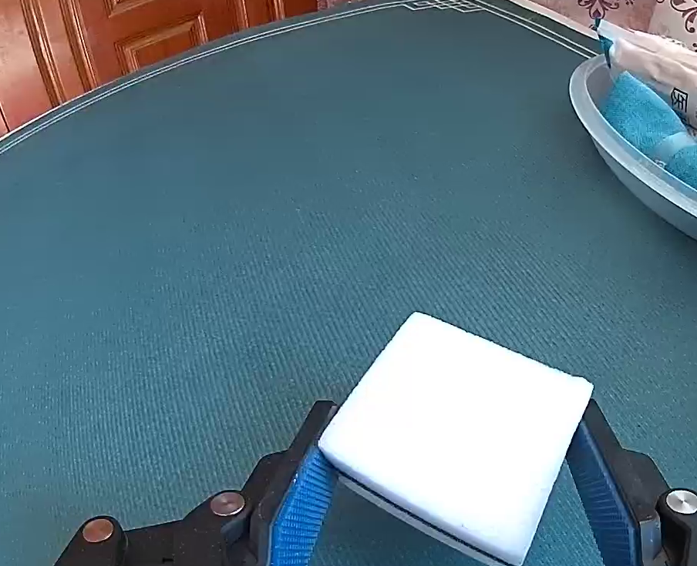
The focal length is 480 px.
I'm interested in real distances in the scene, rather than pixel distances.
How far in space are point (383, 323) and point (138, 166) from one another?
21.6 centimetres

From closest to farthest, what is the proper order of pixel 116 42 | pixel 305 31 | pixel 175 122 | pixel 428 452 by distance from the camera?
pixel 428 452 → pixel 175 122 → pixel 305 31 → pixel 116 42

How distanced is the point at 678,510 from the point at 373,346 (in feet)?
0.413

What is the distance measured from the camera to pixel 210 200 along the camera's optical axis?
0.255 meters

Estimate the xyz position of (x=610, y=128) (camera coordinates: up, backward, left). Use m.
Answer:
(0.075, -0.192, -0.121)

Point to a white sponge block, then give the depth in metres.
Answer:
(456, 423), 0.099 metres

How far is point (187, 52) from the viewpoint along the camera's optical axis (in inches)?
17.34

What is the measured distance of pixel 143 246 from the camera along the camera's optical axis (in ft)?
0.784

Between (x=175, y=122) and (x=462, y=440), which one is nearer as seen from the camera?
(x=462, y=440)

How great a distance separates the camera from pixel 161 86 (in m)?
0.387

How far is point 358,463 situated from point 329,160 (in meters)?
0.199

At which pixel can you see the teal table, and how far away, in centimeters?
[225, 221], 24.0 centimeters

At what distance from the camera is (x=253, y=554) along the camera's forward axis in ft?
0.240

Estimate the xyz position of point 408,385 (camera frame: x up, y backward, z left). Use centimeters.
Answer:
(-2.3, -10.6, -1.3)

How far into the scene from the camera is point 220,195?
0.842ft

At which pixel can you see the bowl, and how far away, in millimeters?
(688, 215), 165 millimeters

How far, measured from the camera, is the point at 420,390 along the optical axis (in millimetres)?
105

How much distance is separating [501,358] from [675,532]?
0.189ft

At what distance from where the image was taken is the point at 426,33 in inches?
15.31
